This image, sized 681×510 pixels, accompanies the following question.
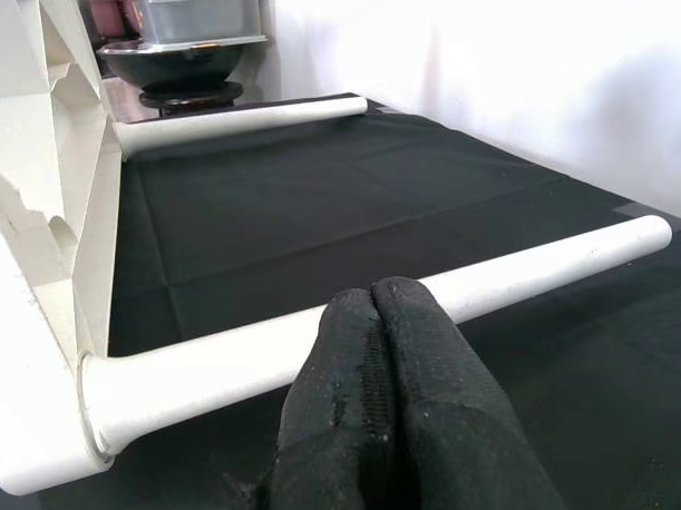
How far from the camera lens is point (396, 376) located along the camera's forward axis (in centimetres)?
6.6

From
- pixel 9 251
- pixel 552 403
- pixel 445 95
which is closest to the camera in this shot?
pixel 9 251

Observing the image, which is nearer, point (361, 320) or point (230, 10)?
point (361, 320)

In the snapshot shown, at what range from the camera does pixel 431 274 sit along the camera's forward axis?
1.200 ft

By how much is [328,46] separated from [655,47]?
62.5 centimetres

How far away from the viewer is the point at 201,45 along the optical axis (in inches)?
40.97

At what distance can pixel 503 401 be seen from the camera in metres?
0.063

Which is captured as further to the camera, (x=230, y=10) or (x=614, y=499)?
(x=230, y=10)

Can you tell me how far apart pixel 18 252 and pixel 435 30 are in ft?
2.309

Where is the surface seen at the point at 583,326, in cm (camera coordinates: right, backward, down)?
(16.4, -29.9, 4.8)

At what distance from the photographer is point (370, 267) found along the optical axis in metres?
0.377

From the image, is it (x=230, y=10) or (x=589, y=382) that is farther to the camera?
(x=230, y=10)

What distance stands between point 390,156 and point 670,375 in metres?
0.433

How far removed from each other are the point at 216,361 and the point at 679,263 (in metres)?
0.377

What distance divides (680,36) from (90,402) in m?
0.575

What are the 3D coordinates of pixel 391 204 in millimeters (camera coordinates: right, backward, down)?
(55, -483, -54)

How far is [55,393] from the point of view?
17.3 cm

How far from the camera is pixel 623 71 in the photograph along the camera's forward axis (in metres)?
0.486

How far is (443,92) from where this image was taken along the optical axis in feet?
2.411

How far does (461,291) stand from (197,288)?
20.5 centimetres

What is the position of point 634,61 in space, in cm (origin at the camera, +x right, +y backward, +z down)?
(31.5, -47.5, -20.7)

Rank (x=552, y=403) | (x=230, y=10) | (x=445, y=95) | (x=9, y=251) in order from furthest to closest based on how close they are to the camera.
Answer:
(x=230, y=10), (x=445, y=95), (x=552, y=403), (x=9, y=251)

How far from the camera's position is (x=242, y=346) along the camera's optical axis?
20.4cm
